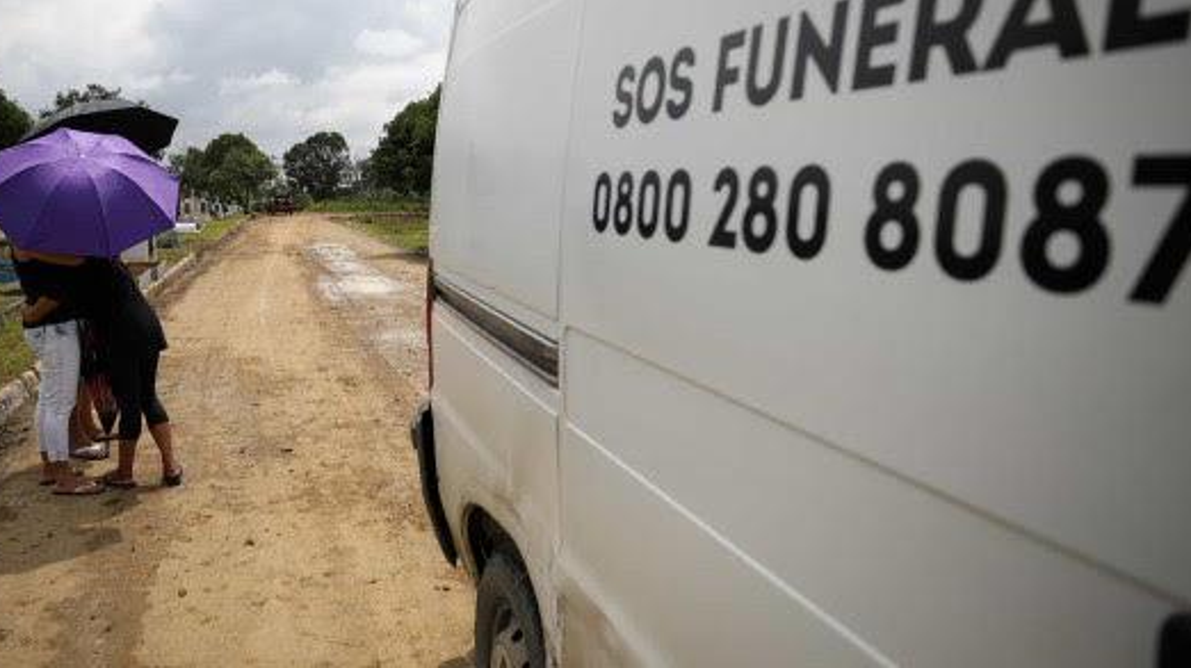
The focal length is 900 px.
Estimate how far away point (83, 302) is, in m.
4.422
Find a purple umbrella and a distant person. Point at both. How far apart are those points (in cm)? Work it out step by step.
Purple umbrella: at (78, 194), depth ≈ 412.5 cm
Distant person: at (53, 368), depth ≈ 450.8 cm
Difference across the image ≈ 89.6 cm
Depth difference = 450.8 - 412.5 = 38.3 cm
Total distance = √(difference across the image² + depth difference²) = √(89.6² + 38.3²) = 97.4 cm
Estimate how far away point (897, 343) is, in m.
1.650
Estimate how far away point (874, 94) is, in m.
1.696
